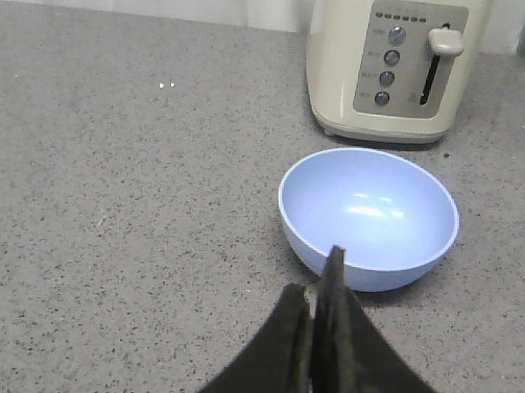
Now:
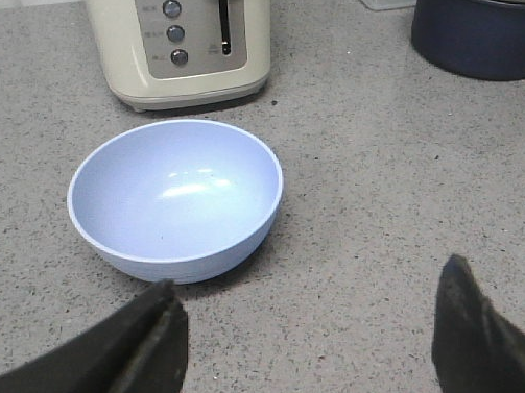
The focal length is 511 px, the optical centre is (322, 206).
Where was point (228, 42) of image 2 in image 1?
[426, 94]
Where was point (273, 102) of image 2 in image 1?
[446, 155]
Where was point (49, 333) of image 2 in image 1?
[232, 295]
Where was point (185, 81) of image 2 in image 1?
[378, 119]
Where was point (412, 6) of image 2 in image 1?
out of view
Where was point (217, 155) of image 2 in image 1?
[397, 188]
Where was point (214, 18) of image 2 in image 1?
[423, 72]
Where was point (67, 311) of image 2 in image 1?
[248, 282]
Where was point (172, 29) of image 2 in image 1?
[385, 74]
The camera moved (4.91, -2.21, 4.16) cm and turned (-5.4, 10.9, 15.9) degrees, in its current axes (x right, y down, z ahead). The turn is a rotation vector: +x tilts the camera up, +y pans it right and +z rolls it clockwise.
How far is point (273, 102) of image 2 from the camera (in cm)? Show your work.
Match in image 1: (446, 155)
Lens distortion: small
With the camera's turn undone = (446, 155) rotated by (5.4, -10.9, -15.9) degrees = (324, 89)
Disparity in x = 324 - 273 = 51 px
Pixels from centre = 324 - 322 = 2 px
Depth = (focal length · move right - pixels from centre · move ahead) / disparity = (511 · 4.91 - 2 · 4.16) / 51 = (2509.01 - 8.32) / 51 = 2500.69 / 51 = 49.0 cm
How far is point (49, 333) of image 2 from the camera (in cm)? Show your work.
Match in image 1: (232, 295)
Lens distortion: small
With the camera's turn undone = (232, 295) rotated by (5.4, -10.9, -15.9) degrees = (153, 285)
Disparity in x = 153 - 49 = 104 px
Pixels from centre = 153 - 322 = -169 px
Depth = (focal length · move right - pixels from centre · move ahead) / disparity = (511 · 4.91 - (-169) · 4.16) / 104 = (2509.01 - (-703.04)) / 104 = 3212.05 / 104 = 30.9 cm
